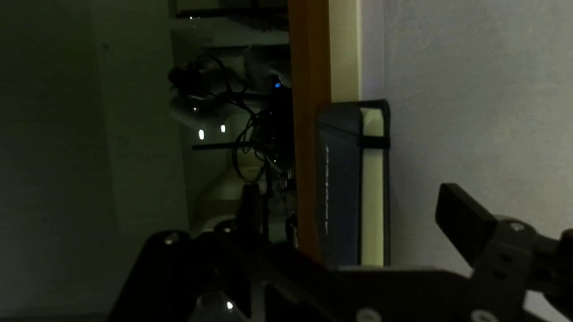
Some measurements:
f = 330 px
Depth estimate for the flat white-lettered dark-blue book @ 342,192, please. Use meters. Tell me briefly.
The range from the camera to the flat white-lettered dark-blue book @ 342,192 is 0.21 metres.
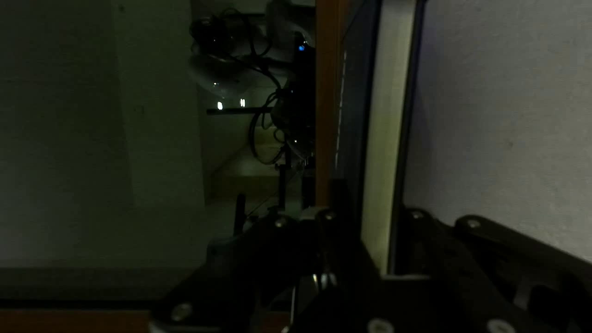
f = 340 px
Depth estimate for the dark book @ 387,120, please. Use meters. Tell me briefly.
The range from the camera to the dark book @ 387,120 is 0.13 metres.
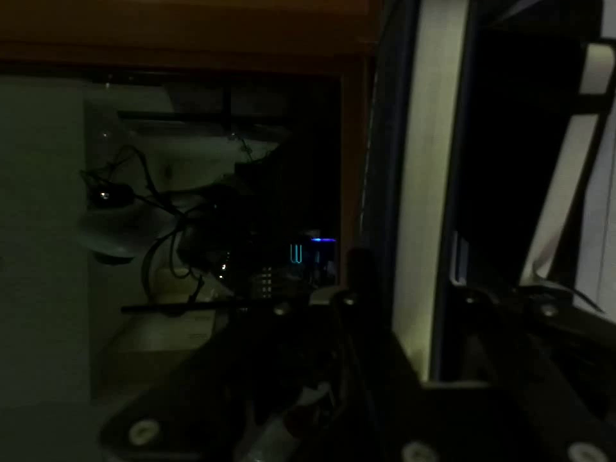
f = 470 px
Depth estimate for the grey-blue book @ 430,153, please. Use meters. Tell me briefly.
The range from the camera to the grey-blue book @ 430,153 is 0.13 metres.
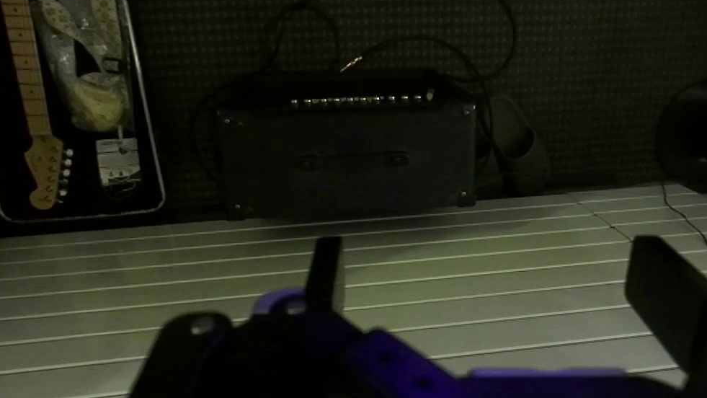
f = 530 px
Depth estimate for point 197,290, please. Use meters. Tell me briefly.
The range from the camera to point 197,290 is 0.96 metres.
